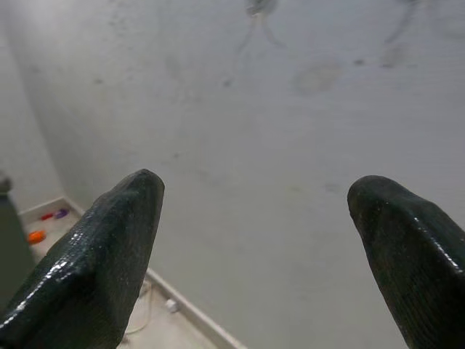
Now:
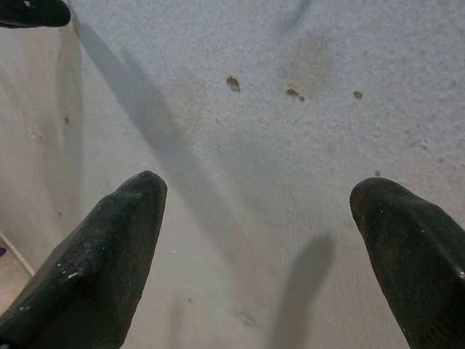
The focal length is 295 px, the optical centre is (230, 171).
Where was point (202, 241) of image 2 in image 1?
[320, 141]
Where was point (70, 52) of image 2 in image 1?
[246, 38]
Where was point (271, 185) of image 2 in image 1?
[373, 99]
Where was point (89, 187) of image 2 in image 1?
[227, 124]
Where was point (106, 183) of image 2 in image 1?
[247, 118]
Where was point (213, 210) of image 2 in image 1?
[333, 120]
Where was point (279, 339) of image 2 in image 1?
hidden
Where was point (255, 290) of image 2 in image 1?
[351, 163]
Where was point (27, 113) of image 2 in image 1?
[179, 78]
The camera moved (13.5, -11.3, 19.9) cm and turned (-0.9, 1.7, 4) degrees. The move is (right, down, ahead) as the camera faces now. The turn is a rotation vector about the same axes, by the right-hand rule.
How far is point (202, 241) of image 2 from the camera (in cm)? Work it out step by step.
In image 1: (320, 141)
Lens distortion: small
Corrected for the turn = (320, 141) rotated by (0.9, -1.7, -4) degrees = (308, 131)
Disparity in y = 131 − 241 = -110 px
Pixels from centre = 131 − 171 = -40 px
Depth = (focal length × move down − pixels from centre × move ahead) ÷ disparity = (295 × (-11.3) − (-40) × 19.9) ÷ (-110) = (-3333.5 − (-796)) ÷ (-110) = -2537.5 ÷ (-110) = 23.1 cm
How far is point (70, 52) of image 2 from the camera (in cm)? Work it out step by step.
In image 1: (246, 38)
Lens distortion: small
Corrected for the turn = (246, 38) rotated by (0.9, -1.7, -4) degrees = (228, 32)
Disparity in x = 228 − 70 = 158 px
Pixels from centre = 228 − 230 = -2 px
Depth = (focal length × move right − pixels from centre × move ahead) ÷ disparity = (295 × 13.5 − (-2) × 19.9) ÷ 158 = (3982.5 − (-39.8)) ÷ 158 = 4022.3 ÷ 158 = 25.5 cm
